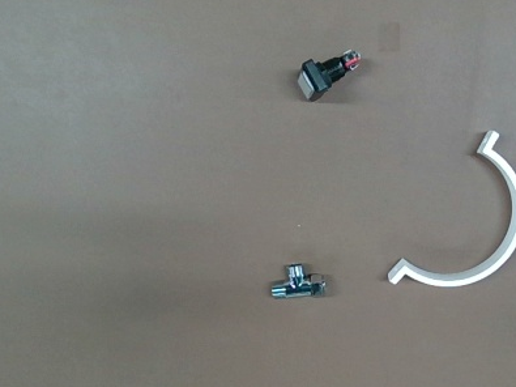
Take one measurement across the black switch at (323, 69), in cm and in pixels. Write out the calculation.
Actual span ≈ 5.9 cm
Edges: (301, 88), (346, 51)
Apparent span = √((346 - 301)² + (88 - 51)²) = 58 px
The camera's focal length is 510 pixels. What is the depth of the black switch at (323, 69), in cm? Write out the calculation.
Distance = focal length · actual span / apparent span = 510 · 5.9 / 58 = 51.9 cm
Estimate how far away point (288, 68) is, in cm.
54.0
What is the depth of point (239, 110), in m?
0.548
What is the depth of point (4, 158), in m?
0.562
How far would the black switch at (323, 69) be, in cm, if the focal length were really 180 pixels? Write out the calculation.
Distance = focal length · actual span / apparent span = 180 · 5.9 / 58 = 18.3 cm
